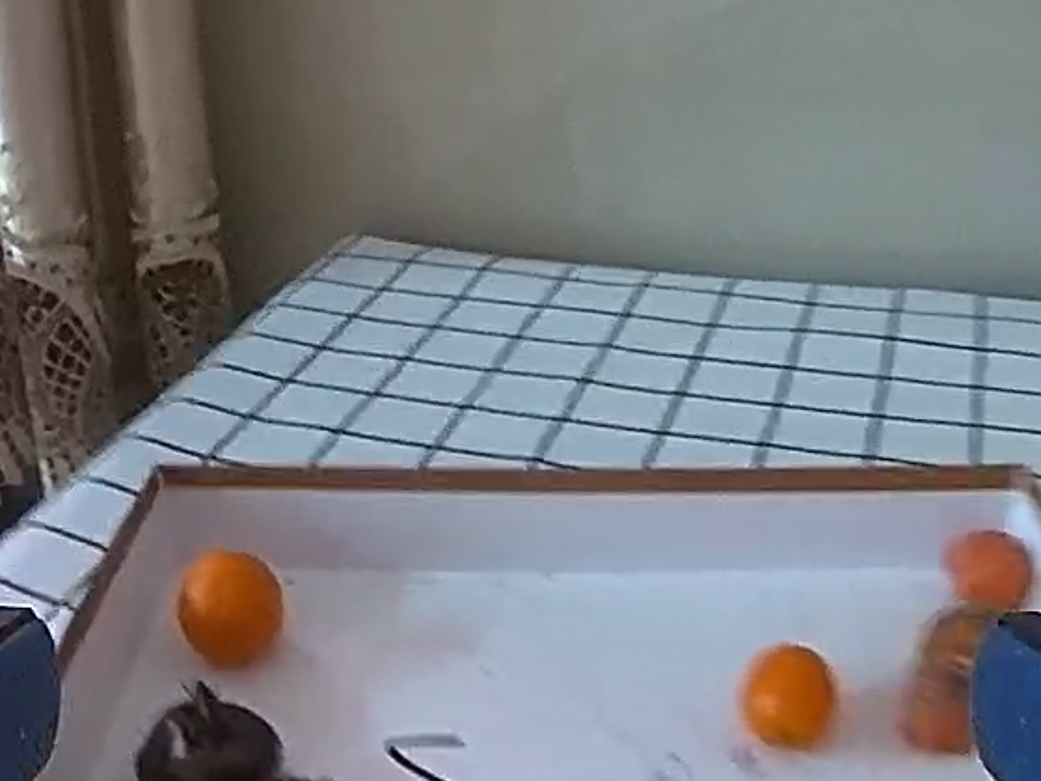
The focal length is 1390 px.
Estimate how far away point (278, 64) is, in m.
0.849
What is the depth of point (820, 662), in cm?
42.3
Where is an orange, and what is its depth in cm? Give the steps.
Pixel: (226, 601)
Opposite edges: (229, 552), (229, 666)
Size in pixels = 666 - 552 = 114 px
Real size: about 3.9 cm
Distance = focal length * real size / size in pixels = 1390 * 3.9 / 114 = 47.6 cm
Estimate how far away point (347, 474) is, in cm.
51.2
